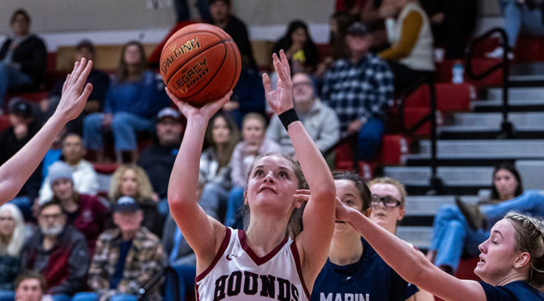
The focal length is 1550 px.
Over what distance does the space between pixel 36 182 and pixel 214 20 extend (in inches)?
124

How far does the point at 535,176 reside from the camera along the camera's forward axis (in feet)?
43.2

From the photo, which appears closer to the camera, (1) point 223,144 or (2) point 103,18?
(1) point 223,144

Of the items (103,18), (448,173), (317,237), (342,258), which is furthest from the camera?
(103,18)

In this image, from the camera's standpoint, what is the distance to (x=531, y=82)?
15666mm

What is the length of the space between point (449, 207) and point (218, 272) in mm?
6096

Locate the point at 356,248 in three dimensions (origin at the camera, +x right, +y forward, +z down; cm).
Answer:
(36, 665, 42)

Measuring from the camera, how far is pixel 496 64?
15.5m

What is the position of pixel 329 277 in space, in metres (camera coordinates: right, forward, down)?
(0.24, 6.51, 0.53)

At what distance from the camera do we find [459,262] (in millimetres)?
11399

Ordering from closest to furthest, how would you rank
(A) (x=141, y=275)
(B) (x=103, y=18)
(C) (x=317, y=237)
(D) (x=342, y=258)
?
(C) (x=317, y=237) → (D) (x=342, y=258) → (A) (x=141, y=275) → (B) (x=103, y=18)

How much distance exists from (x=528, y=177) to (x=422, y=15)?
9.56 ft

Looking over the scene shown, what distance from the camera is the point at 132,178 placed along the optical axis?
13.6 meters

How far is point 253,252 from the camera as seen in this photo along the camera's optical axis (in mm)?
5579

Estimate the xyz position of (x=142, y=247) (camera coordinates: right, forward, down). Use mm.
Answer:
(-1018, 12225, 763)

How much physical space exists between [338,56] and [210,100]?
9.88m

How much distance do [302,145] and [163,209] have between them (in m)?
8.35

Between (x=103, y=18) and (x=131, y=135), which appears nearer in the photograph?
(x=131, y=135)

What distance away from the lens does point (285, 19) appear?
19013 millimetres

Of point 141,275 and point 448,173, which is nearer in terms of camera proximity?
point 141,275

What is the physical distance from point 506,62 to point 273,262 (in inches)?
375

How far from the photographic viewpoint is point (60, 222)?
13233 mm

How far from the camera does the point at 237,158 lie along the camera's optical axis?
13.2 metres
